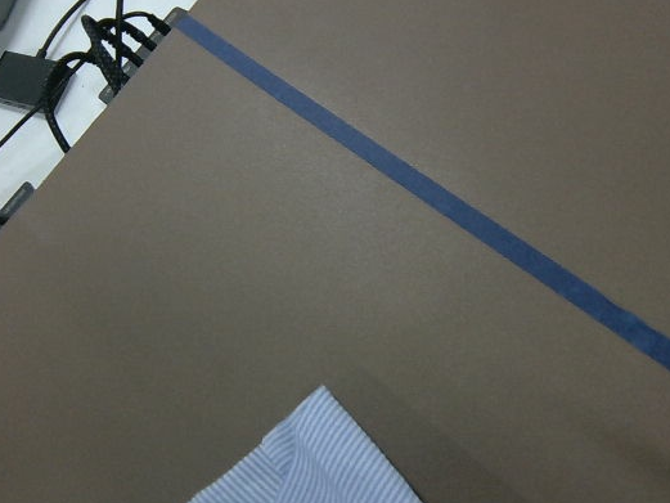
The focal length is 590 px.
<question>distance camera point (x=603, y=180)
A: 22.5cm B: 42.4cm</question>
<answer>A</answer>
<question>Which is further off, point (x=59, y=103) or point (x=548, y=320)?
A: point (x=548, y=320) B: point (x=59, y=103)</question>
<answer>B</answer>
<question>Can you estimate how far point (x=548, y=320) is from point (x=498, y=61)?
A: 8.0cm B: 11.5cm</question>
<answer>B</answer>
<question>What depth would a depth sensor at the camera report for point (x=498, y=61)?
A: 97.9cm B: 25.4cm C: 49.9cm D: 12.9cm</question>
<answer>B</answer>
<question>If you measured straight from point (x=59, y=103) to point (x=603, y=180) with a ruler, what would you get?
A: 18.3cm B: 40.1cm</question>
<answer>B</answer>
